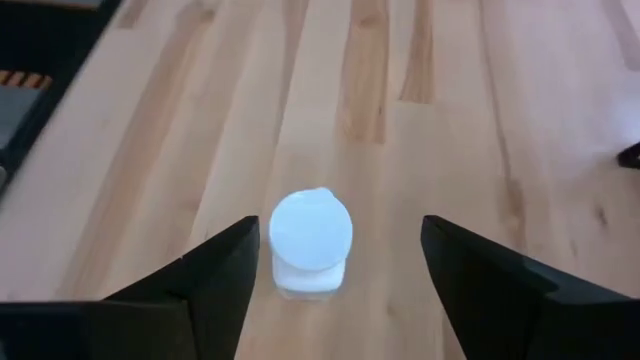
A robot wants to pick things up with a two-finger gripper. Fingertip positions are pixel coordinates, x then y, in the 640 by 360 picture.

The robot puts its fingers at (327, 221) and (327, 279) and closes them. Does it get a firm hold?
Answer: No

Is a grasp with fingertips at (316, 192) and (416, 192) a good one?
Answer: No

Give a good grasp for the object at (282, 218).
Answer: [[254, 249], [364, 251]]

